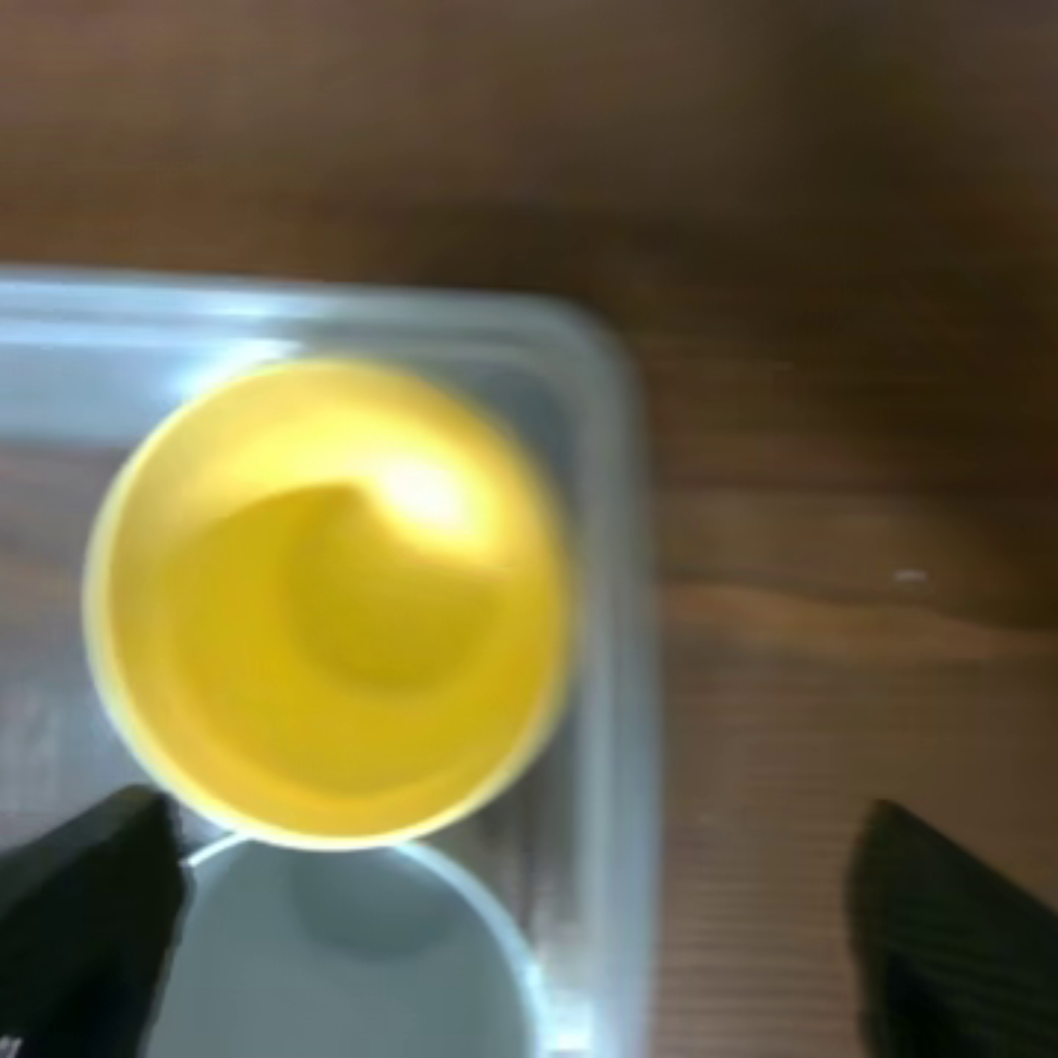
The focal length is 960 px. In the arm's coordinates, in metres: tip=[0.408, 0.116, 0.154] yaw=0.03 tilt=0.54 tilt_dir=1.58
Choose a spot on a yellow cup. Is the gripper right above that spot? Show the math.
Yellow cup: at (389, 724)
Where the gripper would land: (498, 778)
Error right in the image: about -0.020 m
Error up in the image: about 0.008 m
Image right, in the arm's axes = (cos(yaw), sin(yaw)) = (cos(0.03), sin(0.03)) = (1.000, 0.030)
Image up, in the arm's axes = (-sin(yaw), cos(yaw)) = (-0.030, 1.000)
Move = error right * image right + error up * image up = -0.020 * (1.000, 0.030) + 0.008 * (-0.030, 1.000) = (-0.020, 0.007) m
New position = tip + move = (0.408, 0.116) + (-0.020, 0.007) = (0.388, 0.123) m
Distance to move = sqrt((-0.020)^2 + 0.007^2) = 0.021 m
Lined up (within 0.02 m)? 0.021 >= 0.02, so no
